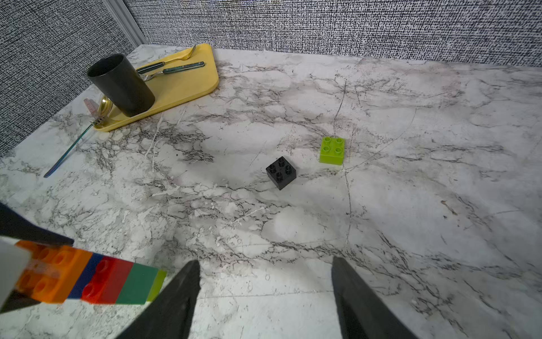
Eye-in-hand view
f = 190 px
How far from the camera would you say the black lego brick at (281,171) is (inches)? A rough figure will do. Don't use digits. eleven inches
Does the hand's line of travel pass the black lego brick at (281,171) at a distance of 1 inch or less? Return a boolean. false
